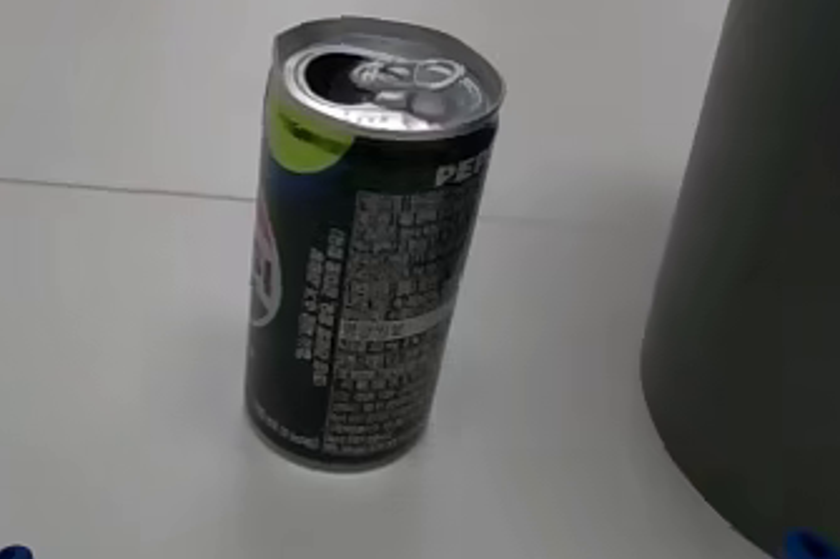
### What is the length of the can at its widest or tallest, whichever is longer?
11.2 centimetres

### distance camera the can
20.0 centimetres

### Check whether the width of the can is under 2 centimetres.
No

